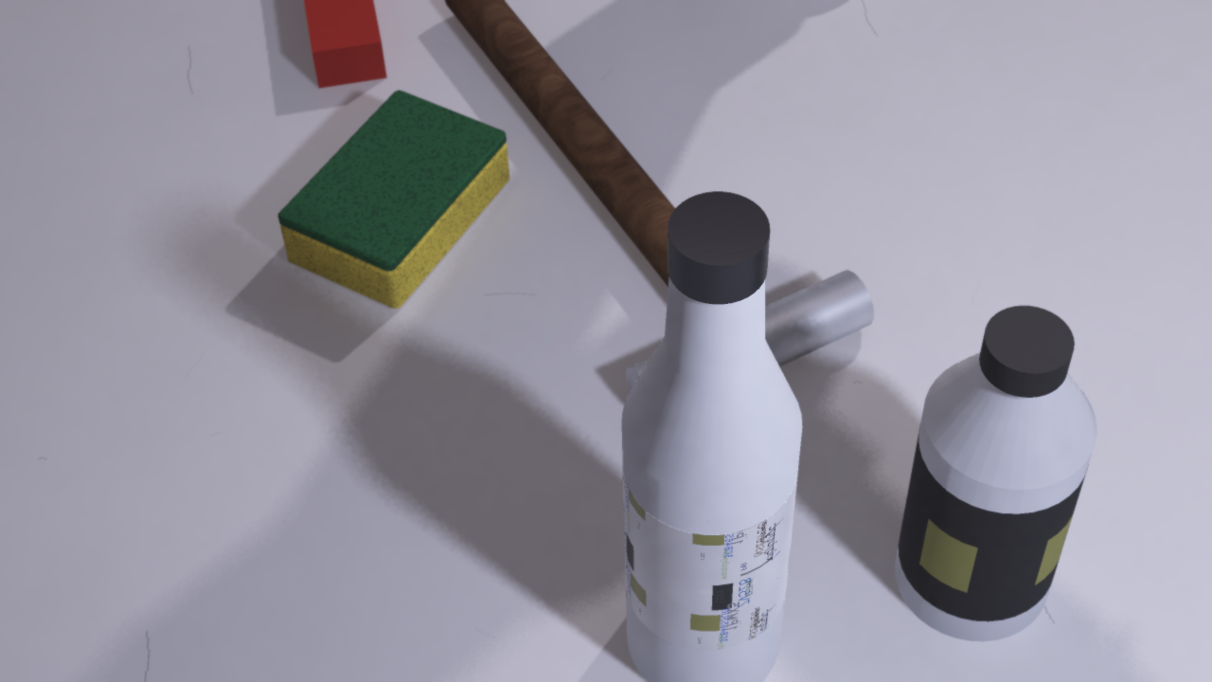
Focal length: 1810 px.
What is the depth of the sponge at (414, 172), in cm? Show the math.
Physical size ≈ 10.2 cm
Endpoints: (325, 277), (463, 115)
Size in the image = √((463 − 325)² + (277 − 115)²) = 213 px
Distance from the camera = focal length × physical size / size in the image = 1810 × 10.2 / 213 = 86.7 cm
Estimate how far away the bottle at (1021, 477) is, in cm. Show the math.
Physical size ≈ 5.9 cm
Endpoints: (914, 456), (1080, 489)
Size in the image = √((1080 − 914)² + (489 − 456)²) = 169 px
Distance from the camera = focal length × physical size / size in the image = 1810 × 5.9 / 169 = 63.2 cm
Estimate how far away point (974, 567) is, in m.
0.66
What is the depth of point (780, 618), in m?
0.68
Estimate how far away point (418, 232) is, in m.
0.81
